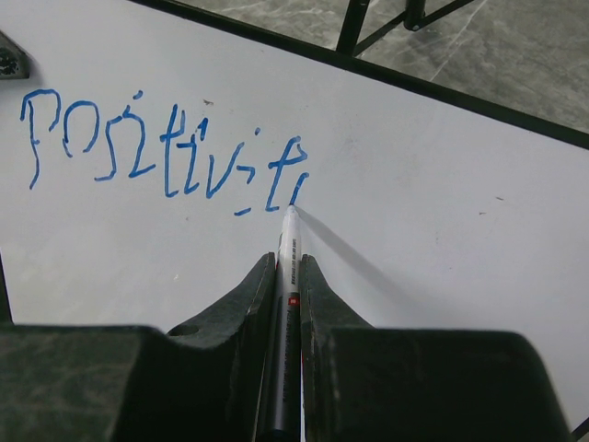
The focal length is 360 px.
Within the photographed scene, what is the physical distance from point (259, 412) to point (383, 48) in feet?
1.28

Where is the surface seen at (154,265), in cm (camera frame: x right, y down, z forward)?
(-9.6, 3.0, 23.4)

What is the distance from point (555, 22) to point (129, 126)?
0.41 m

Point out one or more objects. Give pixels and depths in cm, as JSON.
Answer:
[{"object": "marker", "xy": [287, 313], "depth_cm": 11.3}, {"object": "whiteboard", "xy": [433, 239], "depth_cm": 18.1}]

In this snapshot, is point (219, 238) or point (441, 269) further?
point (219, 238)

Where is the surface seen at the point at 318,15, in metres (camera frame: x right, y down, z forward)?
(0.020, -0.235, 0.410)

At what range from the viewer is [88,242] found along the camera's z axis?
0.24m

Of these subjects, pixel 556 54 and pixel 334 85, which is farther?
pixel 556 54

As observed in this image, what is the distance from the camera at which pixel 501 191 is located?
0.16 meters

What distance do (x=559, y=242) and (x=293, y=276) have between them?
0.13m

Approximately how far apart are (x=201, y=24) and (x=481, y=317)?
0.670 ft

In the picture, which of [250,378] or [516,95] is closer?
[250,378]

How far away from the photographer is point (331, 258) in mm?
200

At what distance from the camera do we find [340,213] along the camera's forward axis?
0.617ft

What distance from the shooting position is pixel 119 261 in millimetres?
239

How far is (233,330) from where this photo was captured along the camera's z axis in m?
0.08

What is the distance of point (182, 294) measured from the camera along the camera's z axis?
0.776 ft

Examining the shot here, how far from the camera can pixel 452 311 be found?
192mm
